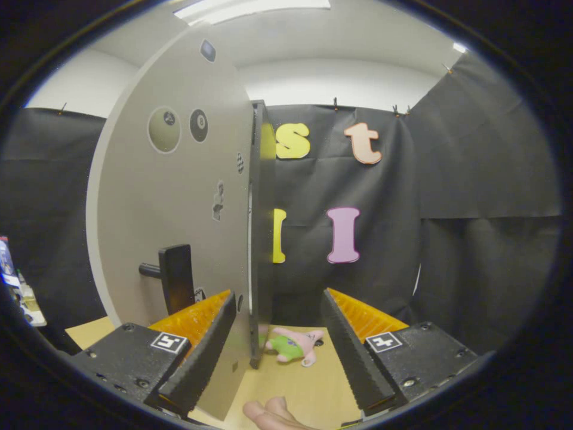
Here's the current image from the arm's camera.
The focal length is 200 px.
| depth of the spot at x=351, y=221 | 93.1 centimetres |
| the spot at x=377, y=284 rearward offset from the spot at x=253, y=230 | 46.6 centimetres |
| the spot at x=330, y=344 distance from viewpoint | 62.1 centimetres |
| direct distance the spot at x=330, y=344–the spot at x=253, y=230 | 65.2 centimetres |
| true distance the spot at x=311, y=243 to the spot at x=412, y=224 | 56.2 centimetres |
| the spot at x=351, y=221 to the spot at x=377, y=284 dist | 41.3 centimetres |
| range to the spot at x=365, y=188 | 93.9 centimetres |
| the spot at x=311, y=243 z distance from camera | 96.0 centimetres |
